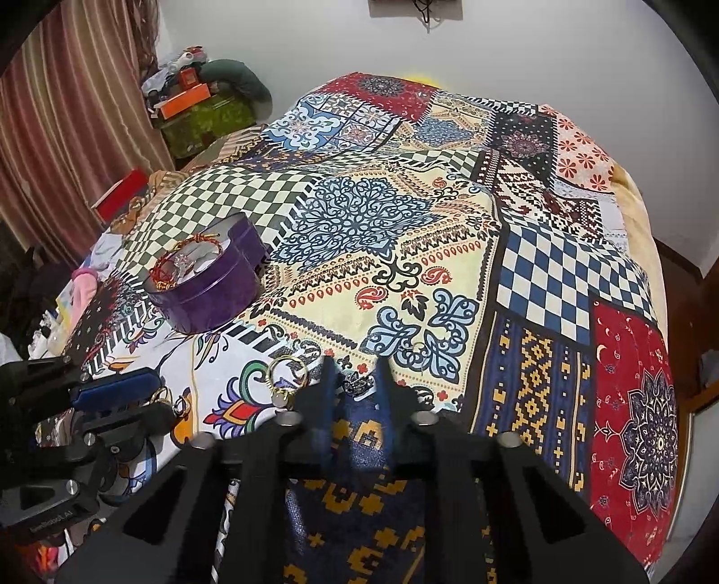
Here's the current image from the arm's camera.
Between the spot at 342,216 and the spot at 513,447, the one more in the foreground is the spot at 513,447.
A straight line from the spot at 487,227 to the small dark trinket near 357,383 would be 13.4 centimetres long.
The estimated depth of the small dark trinket near 357,383 from the camera is 12.1 centimetres.
Measured from the camera, the spot at 487,404 is 11.4 centimetres away.
Relative to the camera, the spot at 487,227 sits at a depth of 16.9 centimetres.
